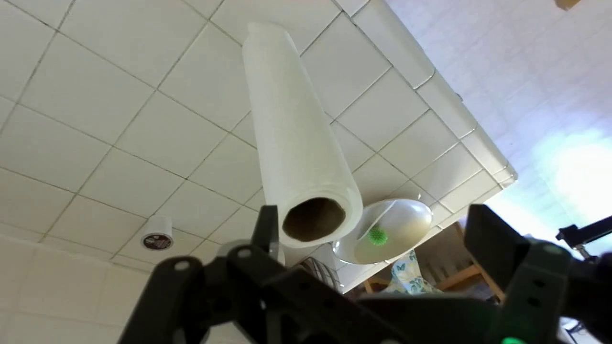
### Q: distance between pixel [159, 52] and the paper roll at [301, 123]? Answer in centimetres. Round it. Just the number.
25

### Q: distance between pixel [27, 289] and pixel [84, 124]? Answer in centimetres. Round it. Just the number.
29

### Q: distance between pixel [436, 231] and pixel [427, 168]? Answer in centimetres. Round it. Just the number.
22

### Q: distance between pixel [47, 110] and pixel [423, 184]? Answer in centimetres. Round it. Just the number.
60

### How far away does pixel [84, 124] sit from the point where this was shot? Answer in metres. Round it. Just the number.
0.45

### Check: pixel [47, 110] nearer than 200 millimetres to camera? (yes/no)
No.

